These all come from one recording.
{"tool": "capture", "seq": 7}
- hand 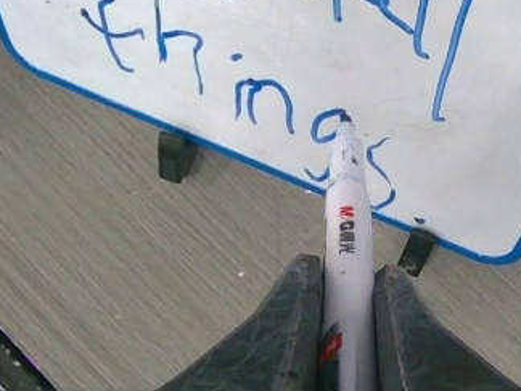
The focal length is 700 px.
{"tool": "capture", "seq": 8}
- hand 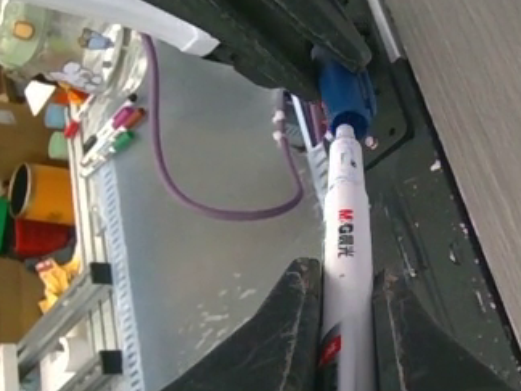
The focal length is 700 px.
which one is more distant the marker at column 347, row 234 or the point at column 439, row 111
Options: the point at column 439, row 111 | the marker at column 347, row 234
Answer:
the point at column 439, row 111
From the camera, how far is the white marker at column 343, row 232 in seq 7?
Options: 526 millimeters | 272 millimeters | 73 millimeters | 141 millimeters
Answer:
141 millimeters
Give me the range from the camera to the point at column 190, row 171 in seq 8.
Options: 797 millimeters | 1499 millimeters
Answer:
797 millimeters
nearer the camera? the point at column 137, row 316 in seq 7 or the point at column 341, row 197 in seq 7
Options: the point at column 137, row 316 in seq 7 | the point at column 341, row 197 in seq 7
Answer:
the point at column 341, row 197 in seq 7
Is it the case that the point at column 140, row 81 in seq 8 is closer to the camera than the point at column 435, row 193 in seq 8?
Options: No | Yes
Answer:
No
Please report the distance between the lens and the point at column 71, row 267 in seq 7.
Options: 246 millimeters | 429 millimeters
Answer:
429 millimeters
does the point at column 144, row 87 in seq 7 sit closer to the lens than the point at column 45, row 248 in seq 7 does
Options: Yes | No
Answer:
Yes
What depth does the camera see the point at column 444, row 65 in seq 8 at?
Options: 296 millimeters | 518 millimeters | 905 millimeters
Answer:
518 millimeters
